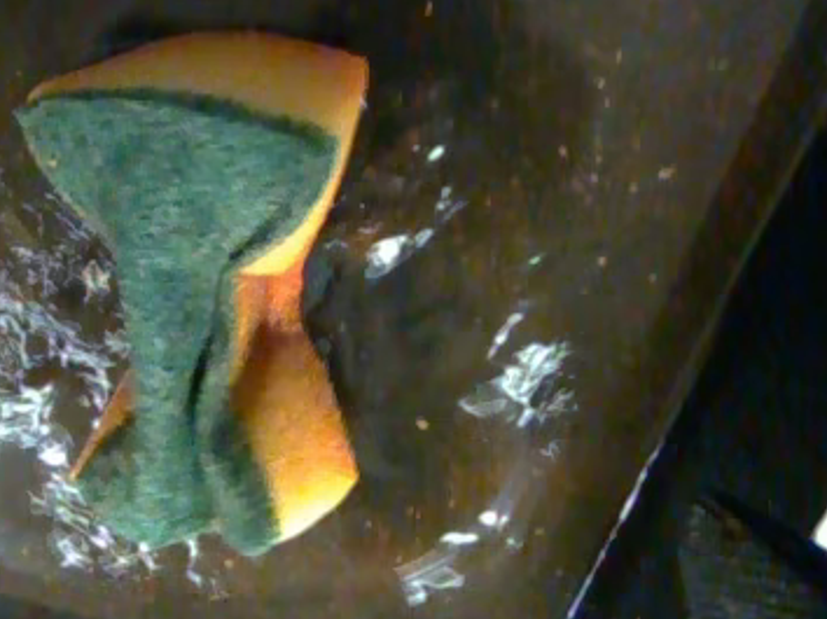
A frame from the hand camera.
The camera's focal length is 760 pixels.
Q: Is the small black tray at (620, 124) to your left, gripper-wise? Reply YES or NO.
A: NO
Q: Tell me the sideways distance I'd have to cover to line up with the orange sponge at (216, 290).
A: left 2.0 cm
